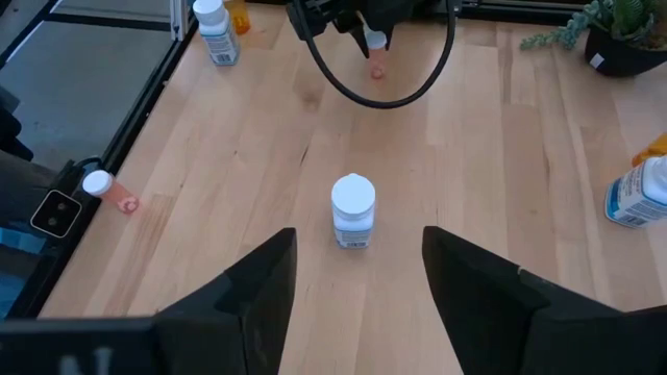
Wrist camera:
[request] If the white bottle seen at (636,202) stays put and the white cap seen at (98,181) is nudged sideways toward it, is the white cap seen at (98,181) nudged right or left?
[reply] right
[request] If the photo were cut vertically halfway between the white cap seen at (98,181) and the white bottle seen at (636,202), would the white bottle seen at (636,202) be on the right or left piece?
[reply] right
